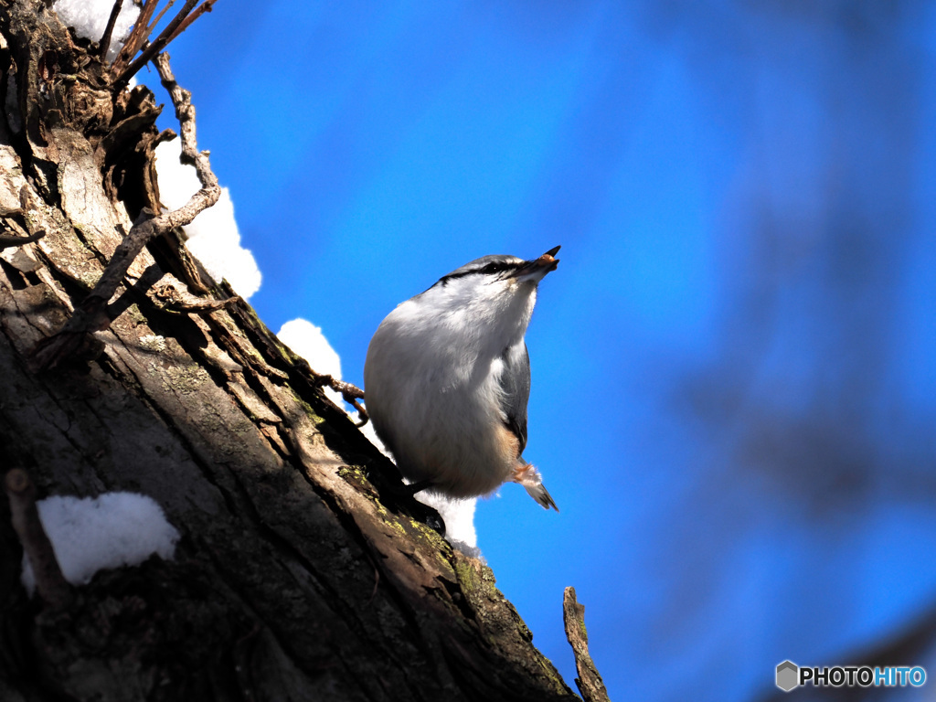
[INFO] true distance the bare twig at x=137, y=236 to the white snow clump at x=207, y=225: 103 mm
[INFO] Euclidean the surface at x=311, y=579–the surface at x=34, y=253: 147 mm
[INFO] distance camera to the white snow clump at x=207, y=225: 398 mm
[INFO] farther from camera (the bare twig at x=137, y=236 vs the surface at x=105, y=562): the bare twig at x=137, y=236
